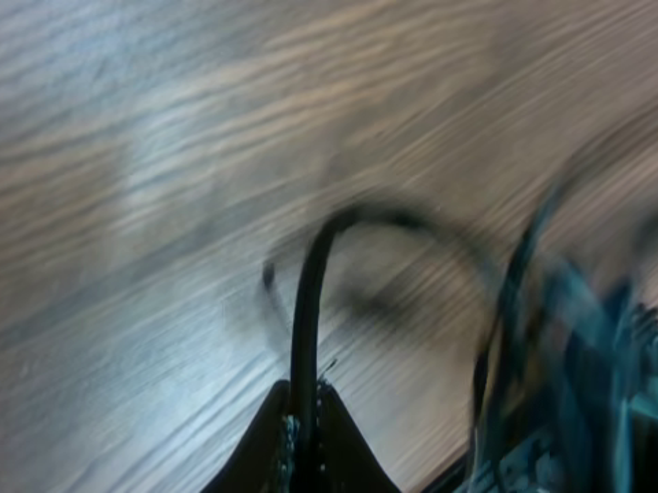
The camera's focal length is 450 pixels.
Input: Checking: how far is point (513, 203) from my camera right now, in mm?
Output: 358 mm
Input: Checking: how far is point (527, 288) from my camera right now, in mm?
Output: 386 mm
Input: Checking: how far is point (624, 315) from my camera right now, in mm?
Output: 462 mm
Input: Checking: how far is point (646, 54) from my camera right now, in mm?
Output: 396 mm
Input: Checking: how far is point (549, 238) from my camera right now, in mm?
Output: 389 mm
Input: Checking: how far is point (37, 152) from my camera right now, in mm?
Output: 197 mm
